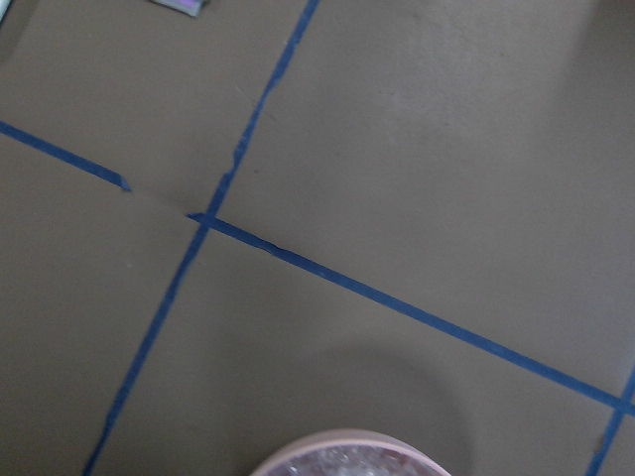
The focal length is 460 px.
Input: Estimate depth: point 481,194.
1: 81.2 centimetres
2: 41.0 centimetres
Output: 2
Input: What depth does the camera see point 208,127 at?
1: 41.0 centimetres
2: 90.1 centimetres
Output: 1
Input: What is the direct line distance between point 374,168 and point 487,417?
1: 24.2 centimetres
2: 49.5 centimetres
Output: 1
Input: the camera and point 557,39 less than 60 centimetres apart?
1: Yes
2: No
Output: 1
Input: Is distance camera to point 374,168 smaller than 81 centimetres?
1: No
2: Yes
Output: 2
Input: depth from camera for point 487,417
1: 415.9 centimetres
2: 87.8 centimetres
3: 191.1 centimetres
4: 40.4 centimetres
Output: 4
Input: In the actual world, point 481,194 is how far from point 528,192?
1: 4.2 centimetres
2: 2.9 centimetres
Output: 1
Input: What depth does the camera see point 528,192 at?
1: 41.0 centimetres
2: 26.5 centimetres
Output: 1
